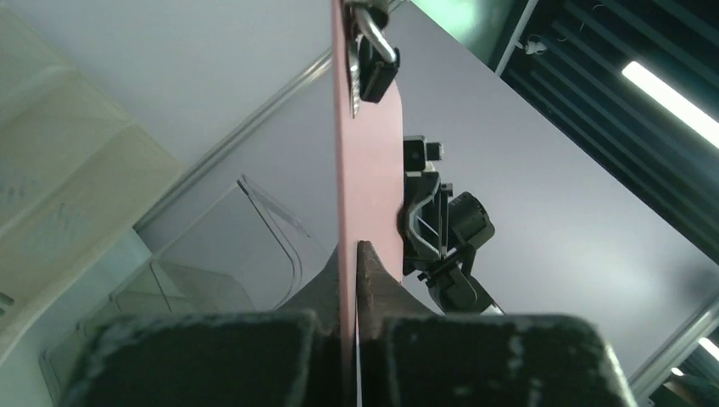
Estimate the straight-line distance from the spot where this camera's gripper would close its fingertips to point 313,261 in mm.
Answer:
371

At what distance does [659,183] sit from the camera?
254.2cm

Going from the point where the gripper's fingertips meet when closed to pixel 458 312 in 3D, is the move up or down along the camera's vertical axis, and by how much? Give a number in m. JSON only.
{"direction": "down", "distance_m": 0.116}

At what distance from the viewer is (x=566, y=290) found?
80.5cm

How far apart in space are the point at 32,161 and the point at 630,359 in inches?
42.96

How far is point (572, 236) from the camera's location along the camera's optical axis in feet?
2.718

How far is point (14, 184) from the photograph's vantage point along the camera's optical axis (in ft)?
1.442

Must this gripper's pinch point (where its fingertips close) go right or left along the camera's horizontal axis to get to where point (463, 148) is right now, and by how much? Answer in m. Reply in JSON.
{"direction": "right", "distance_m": 0.252}

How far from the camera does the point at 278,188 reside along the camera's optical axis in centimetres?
92.6

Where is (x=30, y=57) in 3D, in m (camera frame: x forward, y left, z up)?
(0.410, 0.374, 0.168)

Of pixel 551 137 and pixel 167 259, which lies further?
pixel 551 137

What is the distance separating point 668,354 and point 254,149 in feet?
3.416

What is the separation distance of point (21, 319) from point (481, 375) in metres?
0.497

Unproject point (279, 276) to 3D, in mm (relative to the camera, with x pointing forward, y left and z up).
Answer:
(438, 98, -86)

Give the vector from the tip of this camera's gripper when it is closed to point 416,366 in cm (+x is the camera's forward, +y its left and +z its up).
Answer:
(-11.8, -0.6, 0.4)

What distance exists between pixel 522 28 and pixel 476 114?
193.1 centimetres

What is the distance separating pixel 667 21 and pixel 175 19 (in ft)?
8.072

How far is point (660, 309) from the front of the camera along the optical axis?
77.9 centimetres

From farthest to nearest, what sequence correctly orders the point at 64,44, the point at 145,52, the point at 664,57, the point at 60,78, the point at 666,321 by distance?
1. the point at 664,57
2. the point at 666,321
3. the point at 145,52
4. the point at 64,44
5. the point at 60,78

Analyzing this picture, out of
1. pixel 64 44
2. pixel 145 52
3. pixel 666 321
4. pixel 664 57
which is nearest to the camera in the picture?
pixel 64 44

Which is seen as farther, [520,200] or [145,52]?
[520,200]

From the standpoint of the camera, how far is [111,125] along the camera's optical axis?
1.498 feet

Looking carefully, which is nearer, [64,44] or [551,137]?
[64,44]

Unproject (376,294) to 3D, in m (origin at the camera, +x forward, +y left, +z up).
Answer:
(0.089, -0.004, -0.022)

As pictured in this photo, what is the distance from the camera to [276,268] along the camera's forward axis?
436 mm

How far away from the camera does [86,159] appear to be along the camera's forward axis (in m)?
0.456

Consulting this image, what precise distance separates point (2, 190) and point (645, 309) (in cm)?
113.2
